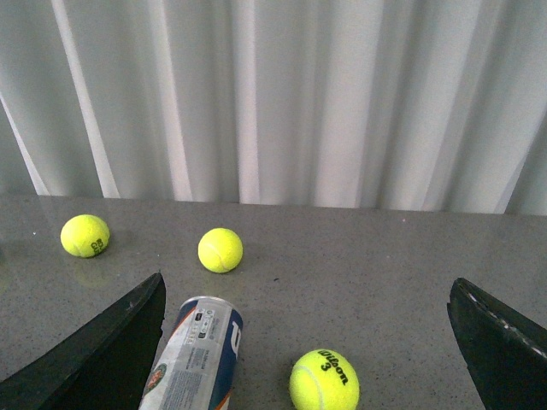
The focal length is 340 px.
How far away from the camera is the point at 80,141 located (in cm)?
70.8

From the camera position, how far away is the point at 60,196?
0.753m

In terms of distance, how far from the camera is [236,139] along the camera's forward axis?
0.676 m

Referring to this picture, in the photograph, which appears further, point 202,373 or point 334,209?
point 334,209

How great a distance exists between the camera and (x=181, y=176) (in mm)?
716

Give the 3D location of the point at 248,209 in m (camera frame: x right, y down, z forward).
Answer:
(-0.054, 0.001, 0.718)

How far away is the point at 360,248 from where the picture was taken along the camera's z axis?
23.73 inches

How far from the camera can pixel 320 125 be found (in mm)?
658

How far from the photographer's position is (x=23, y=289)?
495mm

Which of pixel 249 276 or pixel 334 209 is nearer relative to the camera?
pixel 249 276

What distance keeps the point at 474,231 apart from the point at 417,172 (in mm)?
158

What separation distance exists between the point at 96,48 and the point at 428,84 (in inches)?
22.91

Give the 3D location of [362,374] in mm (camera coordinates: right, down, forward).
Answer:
(102, 189, 386)

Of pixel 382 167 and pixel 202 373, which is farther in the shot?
pixel 382 167

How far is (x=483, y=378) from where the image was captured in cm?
8.5

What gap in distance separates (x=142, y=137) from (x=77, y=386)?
70.7cm

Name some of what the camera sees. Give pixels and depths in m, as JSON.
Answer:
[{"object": "can", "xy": [197, 354], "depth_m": 0.330}]

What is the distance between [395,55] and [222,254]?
17.89 inches
